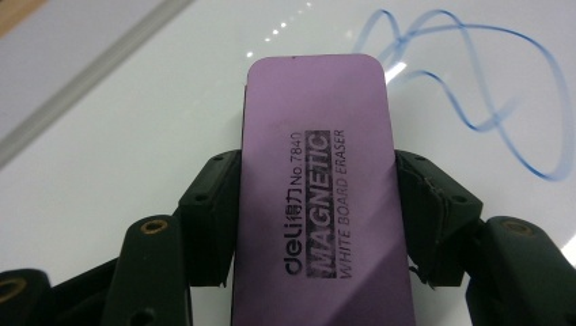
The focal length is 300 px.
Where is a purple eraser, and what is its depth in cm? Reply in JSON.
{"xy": [321, 262], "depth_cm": 7.5}
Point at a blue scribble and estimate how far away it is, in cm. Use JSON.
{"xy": [393, 53], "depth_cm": 13.7}
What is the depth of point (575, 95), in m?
0.115
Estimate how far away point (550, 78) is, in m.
0.119
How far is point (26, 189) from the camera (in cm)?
15.6
